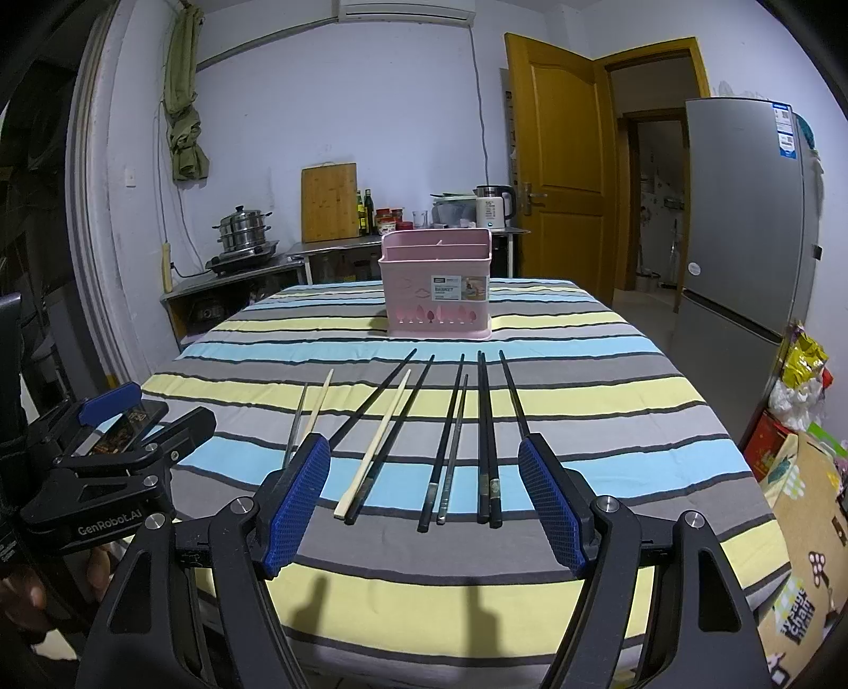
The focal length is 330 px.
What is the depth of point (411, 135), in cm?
158.7
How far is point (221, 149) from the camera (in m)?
1.319
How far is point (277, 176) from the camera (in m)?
1.501
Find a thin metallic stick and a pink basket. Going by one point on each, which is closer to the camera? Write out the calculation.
Thin metallic stick: at (457, 429), depth ≈ 27.3 cm
Pink basket: at (434, 273), depth ≈ 40.4 cm
Depths: 27.3 < 40.4
Closer: thin metallic stick
